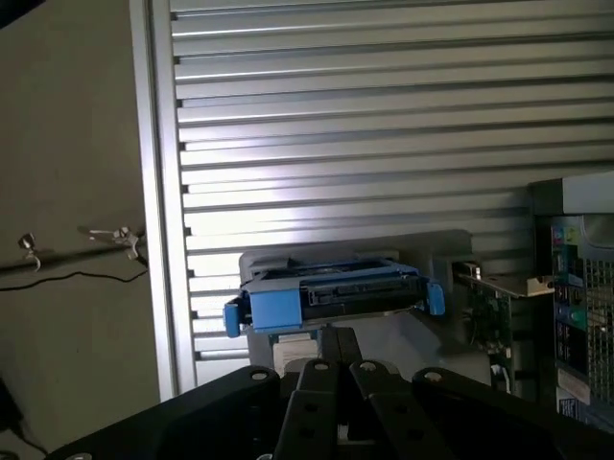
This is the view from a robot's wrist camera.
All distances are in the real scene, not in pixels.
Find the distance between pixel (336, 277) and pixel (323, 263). 11.2 cm
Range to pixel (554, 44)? 34.8 cm
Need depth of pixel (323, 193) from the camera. 35.5 cm
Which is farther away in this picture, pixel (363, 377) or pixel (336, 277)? Pixel (336, 277)
